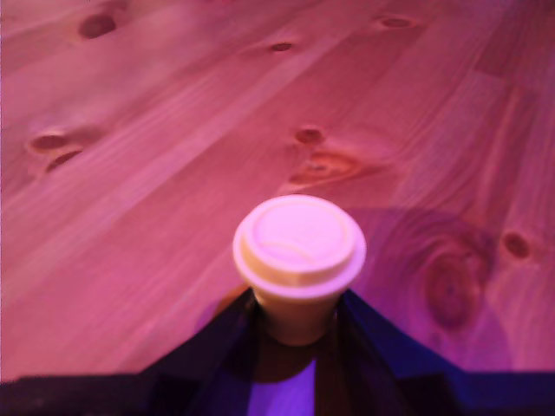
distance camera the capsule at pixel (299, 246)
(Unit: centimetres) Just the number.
10.1
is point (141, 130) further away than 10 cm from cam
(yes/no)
yes
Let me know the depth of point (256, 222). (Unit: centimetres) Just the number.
10.6
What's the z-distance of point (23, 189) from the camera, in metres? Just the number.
0.168
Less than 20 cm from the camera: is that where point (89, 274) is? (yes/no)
yes
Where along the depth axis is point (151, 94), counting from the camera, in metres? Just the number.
0.225
